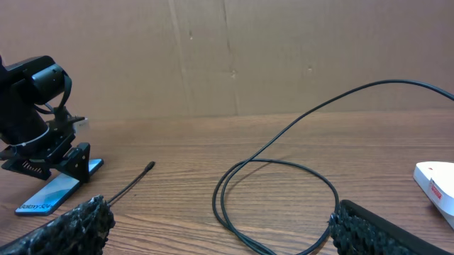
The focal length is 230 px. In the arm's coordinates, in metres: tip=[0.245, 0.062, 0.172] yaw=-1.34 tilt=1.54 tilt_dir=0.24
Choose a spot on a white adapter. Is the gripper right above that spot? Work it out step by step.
White adapter: pixel (442, 171)
Where the gripper would land: below the picture
Gap right in the picture ≈ 0.271 m
Gap up in the picture ≈ 0.182 m
Picture right, in the arm's axes = (cos(yaw), sin(yaw)) = (cos(-1.34), sin(-1.34)) = (0.229, -0.973)
Picture up, in the arm's axes = (-sin(yaw), cos(yaw)) = (0.973, 0.229)
Move = gap right × picture right + gap up × picture up = 0.271 × (0.229, -0.973) + 0.182 × (0.973, 0.229) = (0.239, -0.222) m
Target = tip + move = (0.245, 0.062) + (0.239, -0.222) = (0.484, -0.160) m
Distance to move = √(0.239² + (-0.222)²) = 0.326 m
Lined up (within 0.02 m)? 0.326 ≥ 0.02, so no
